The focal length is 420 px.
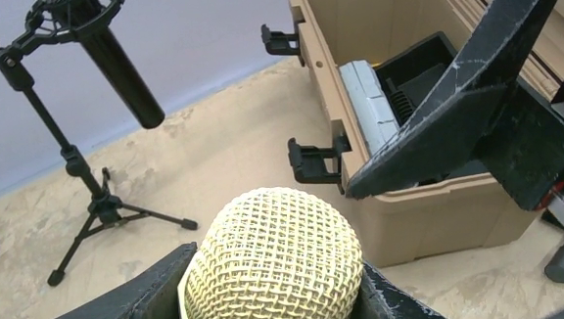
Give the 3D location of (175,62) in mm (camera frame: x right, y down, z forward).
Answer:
(-184, -168, 747)

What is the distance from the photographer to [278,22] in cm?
82.7

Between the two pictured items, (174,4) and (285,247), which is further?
(174,4)

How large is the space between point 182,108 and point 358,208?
15.96 inches

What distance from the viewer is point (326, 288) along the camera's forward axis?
9.6cm

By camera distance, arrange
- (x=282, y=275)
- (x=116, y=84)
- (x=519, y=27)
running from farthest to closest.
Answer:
(x=116, y=84) > (x=519, y=27) > (x=282, y=275)

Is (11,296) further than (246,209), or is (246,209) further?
(11,296)

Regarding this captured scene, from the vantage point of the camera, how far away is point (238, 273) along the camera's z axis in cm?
9.2

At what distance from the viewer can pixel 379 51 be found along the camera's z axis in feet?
2.521

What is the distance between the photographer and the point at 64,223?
614 mm

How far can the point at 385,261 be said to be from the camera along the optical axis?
509 mm

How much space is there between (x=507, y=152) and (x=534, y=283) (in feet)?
1.262

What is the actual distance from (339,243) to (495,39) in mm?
117

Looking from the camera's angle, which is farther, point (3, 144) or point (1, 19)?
point (3, 144)

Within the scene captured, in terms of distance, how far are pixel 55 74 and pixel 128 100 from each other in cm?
20.9

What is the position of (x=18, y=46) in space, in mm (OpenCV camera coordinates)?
(-245, -104, 401)

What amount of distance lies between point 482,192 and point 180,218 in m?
0.400

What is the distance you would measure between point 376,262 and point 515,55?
0.378m

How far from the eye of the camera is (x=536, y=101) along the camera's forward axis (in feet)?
0.591

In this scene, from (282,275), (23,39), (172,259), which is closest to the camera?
(282,275)

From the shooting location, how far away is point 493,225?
47.9cm

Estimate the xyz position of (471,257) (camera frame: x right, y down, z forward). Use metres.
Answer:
(0.242, 0.126, 0.521)

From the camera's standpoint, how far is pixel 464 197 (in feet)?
1.305
